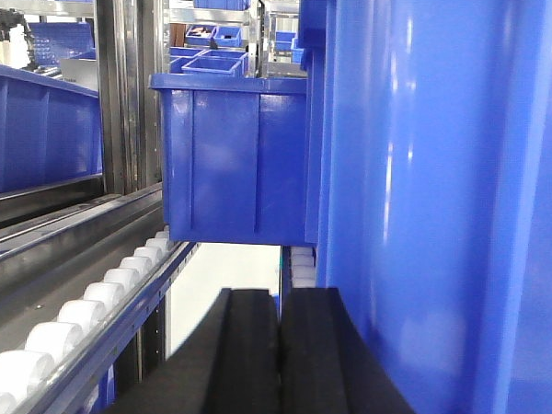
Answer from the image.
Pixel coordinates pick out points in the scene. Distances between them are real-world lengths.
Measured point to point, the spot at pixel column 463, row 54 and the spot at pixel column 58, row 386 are 29.7 cm apart.
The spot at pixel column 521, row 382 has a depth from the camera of 14.7 cm.
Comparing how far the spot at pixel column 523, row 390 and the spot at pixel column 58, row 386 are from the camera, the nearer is the spot at pixel column 523, row 390.
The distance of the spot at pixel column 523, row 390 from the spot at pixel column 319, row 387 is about 10.2 cm.
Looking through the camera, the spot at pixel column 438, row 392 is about 13.3 cm away.
